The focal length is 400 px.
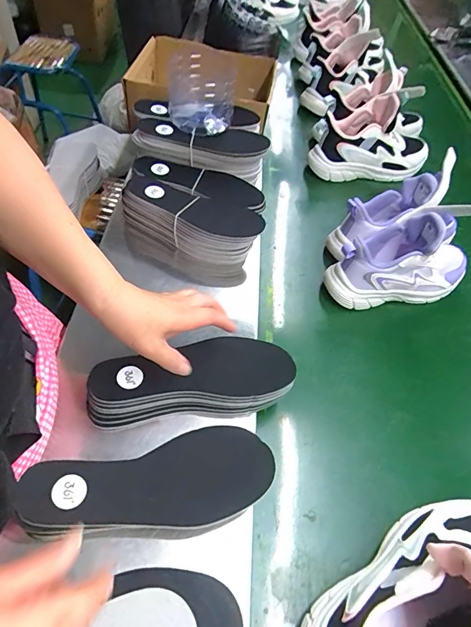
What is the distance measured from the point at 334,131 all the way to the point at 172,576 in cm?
73.0

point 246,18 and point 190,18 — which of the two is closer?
point 246,18

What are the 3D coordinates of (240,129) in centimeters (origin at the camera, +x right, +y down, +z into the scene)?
(0.9, -30.7, 66.3)

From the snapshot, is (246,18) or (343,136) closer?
(343,136)

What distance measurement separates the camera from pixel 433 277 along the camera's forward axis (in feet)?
1.941

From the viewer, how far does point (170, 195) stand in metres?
0.592

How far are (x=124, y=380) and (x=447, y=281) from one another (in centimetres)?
49.8

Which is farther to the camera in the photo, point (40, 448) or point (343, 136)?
point (343, 136)

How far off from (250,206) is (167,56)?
44.9 cm

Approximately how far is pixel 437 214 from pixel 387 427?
0.954 feet

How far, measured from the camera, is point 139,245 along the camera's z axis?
64.5 centimetres

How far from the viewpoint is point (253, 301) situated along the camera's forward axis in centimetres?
74.0

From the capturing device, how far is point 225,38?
0.845 meters

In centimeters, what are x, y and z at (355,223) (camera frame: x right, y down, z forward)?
(18.2, -13.6, 60.4)

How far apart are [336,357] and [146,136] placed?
44.9cm

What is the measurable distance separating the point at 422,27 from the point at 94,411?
4.794ft

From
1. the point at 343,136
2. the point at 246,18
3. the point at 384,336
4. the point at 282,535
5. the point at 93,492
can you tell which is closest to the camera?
the point at 93,492

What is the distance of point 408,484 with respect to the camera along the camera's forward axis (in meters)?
0.447

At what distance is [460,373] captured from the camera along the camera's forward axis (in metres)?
0.556

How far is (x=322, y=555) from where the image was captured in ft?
1.287

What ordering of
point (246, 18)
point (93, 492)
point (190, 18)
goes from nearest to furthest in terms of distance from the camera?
point (93, 492), point (246, 18), point (190, 18)

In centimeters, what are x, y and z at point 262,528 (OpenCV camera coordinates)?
(2.7, 21.9, 40.2)

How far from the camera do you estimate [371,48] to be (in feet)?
3.440
